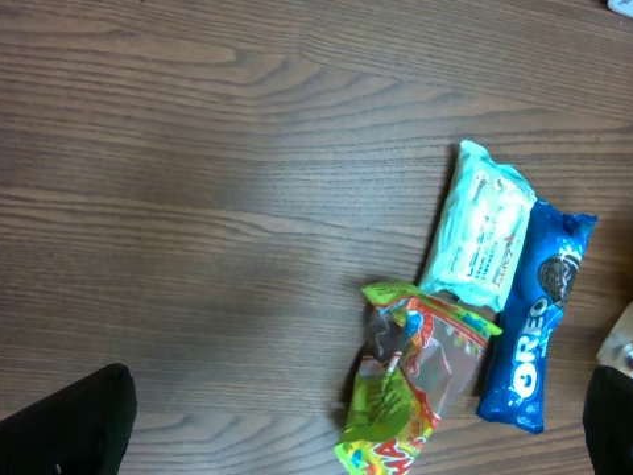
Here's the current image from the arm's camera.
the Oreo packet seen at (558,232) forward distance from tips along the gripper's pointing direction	24.0 centimeters
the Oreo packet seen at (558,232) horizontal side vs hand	right
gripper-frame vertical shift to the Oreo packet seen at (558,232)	7.5 centimeters down
